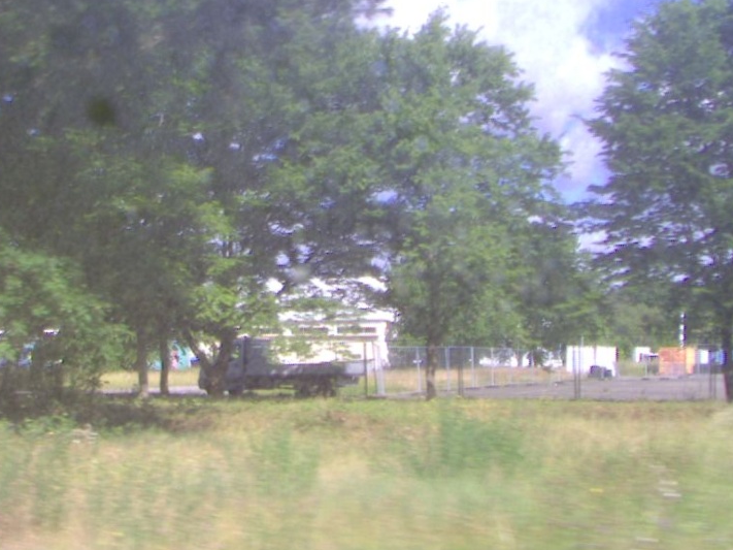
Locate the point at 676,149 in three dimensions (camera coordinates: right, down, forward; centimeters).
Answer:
(640, -250, 2289)

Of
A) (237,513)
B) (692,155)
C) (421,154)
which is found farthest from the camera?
(421,154)

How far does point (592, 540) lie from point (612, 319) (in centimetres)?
2211

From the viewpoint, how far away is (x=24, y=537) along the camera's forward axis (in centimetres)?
701

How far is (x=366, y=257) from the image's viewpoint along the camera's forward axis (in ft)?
111

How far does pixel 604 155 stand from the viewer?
87.6 ft

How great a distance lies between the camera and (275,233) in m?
28.5

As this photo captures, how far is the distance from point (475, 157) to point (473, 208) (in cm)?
540

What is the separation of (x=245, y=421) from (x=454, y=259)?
9.93m

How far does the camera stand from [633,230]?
2512 centimetres

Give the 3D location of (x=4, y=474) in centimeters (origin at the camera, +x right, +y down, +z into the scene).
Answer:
(-258, 135, 684)

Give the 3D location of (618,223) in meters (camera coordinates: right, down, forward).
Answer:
(5.78, -1.09, 25.14)

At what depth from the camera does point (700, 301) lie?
24002 mm

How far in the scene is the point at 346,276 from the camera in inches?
1278

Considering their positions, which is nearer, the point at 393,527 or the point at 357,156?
the point at 393,527

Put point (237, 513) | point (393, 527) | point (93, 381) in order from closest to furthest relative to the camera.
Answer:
point (393, 527)
point (237, 513)
point (93, 381)

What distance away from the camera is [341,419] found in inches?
693

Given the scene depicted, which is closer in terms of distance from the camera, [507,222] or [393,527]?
[393,527]

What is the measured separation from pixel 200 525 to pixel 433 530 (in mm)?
1763

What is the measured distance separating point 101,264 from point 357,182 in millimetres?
11557

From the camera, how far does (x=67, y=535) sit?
22.4 feet

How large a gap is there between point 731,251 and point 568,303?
4.23 m

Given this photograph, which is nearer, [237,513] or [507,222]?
[237,513]
